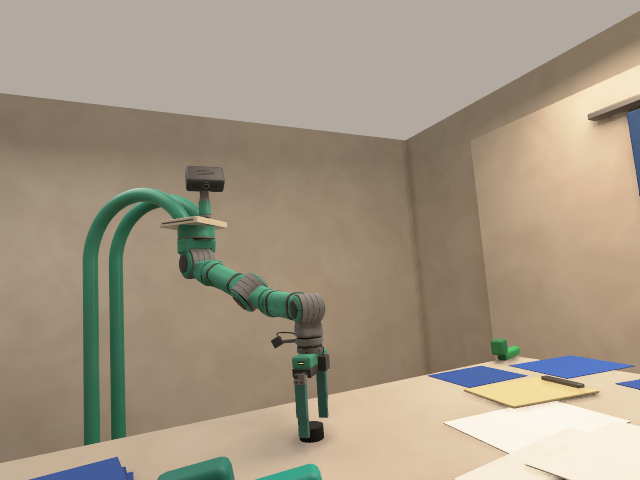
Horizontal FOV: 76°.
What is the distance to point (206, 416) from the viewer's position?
10.378 ft

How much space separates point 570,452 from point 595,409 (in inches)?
13.31

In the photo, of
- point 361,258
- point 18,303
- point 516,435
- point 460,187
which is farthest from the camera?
point 361,258

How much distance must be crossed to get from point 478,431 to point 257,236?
9.127ft

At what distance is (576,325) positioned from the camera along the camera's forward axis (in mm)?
2589

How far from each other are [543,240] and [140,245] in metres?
2.92

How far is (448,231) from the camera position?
151.71 inches

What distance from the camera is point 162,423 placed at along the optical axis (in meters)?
3.02

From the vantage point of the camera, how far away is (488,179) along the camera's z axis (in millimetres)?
3185

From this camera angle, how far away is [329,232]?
385.1 cm

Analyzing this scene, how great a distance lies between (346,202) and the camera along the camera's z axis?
3977 mm

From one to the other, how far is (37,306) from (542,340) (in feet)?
11.36

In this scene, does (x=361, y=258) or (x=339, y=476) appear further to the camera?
(x=361, y=258)

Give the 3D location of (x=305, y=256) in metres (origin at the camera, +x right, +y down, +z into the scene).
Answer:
(-0.132, 0.150, 3.709)

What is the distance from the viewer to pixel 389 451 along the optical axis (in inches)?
34.63

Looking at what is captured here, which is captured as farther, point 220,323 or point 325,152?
point 325,152

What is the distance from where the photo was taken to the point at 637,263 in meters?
2.28

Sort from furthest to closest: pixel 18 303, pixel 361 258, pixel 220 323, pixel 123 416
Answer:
pixel 361 258 → pixel 220 323 → pixel 18 303 → pixel 123 416

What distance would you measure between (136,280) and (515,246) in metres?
2.82

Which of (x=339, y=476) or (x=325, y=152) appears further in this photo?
(x=325, y=152)

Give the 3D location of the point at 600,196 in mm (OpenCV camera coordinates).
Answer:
(1685, -261, 2449)

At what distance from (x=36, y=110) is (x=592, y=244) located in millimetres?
3849

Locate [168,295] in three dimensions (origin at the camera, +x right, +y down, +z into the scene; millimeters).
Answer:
(-1173, 430, 3155)
